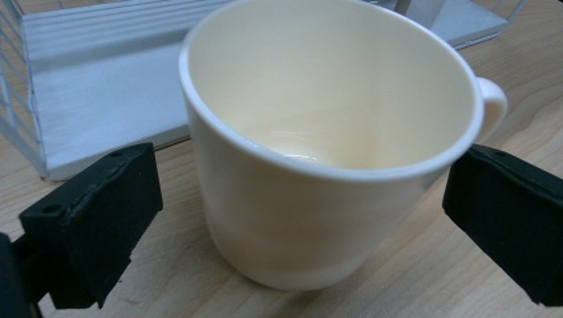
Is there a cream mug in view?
Yes.
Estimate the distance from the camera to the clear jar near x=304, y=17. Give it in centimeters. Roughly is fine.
Not found.
